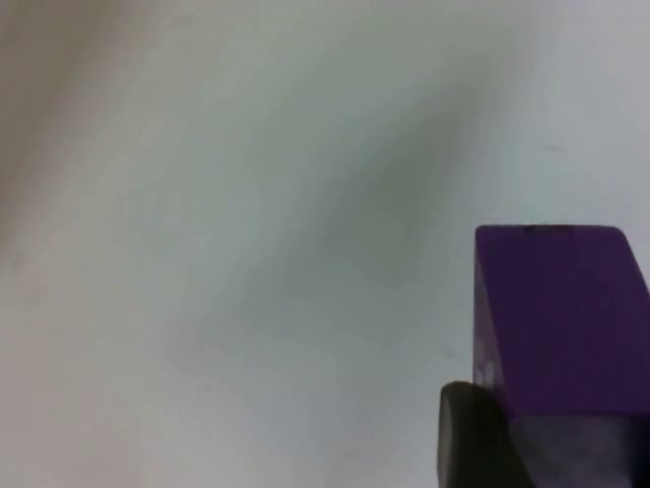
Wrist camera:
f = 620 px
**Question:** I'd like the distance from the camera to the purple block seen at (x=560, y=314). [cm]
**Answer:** 11.2 cm

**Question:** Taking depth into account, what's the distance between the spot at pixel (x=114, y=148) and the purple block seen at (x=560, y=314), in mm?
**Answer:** 227 mm

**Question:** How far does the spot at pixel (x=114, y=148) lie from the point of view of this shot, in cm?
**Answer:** 28.2 cm

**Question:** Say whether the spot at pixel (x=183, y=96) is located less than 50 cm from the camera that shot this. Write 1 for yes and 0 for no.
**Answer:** 1

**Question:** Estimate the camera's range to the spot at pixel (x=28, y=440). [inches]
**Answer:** 10.0 in

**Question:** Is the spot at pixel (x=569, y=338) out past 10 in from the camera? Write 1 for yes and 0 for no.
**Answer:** 0

